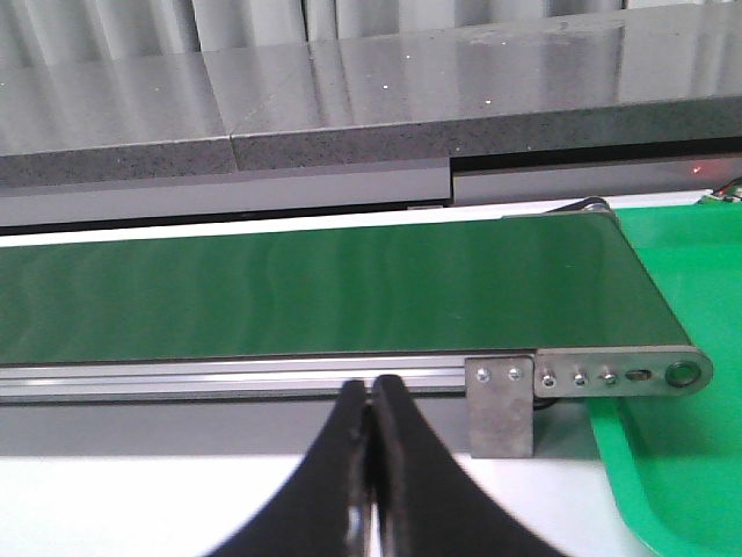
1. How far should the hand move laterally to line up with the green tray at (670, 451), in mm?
155 millimeters to the right to line up with the green tray at (670, 451).
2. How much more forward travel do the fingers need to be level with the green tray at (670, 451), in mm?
Something like 152 millimeters.
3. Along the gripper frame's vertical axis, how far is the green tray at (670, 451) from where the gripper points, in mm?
The gripper's vertical error to the green tray at (670, 451), expressed in its own frame, is 127 millimeters down.
